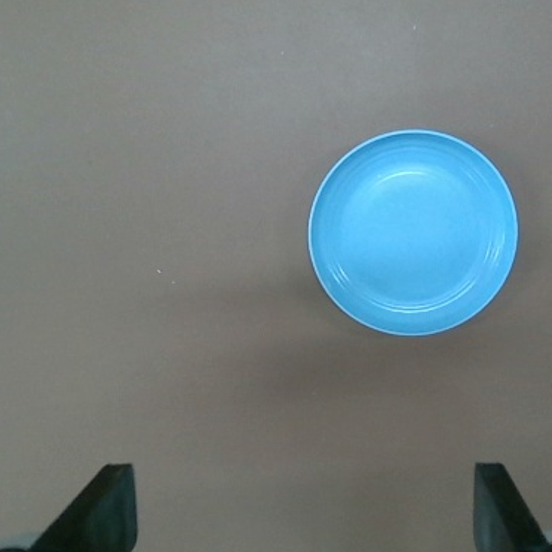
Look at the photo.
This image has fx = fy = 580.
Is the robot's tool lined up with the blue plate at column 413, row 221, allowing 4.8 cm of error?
No
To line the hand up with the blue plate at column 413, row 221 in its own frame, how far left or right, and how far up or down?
7.8 cm to the right; 6.3 cm up
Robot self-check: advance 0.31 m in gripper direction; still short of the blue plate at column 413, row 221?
Yes
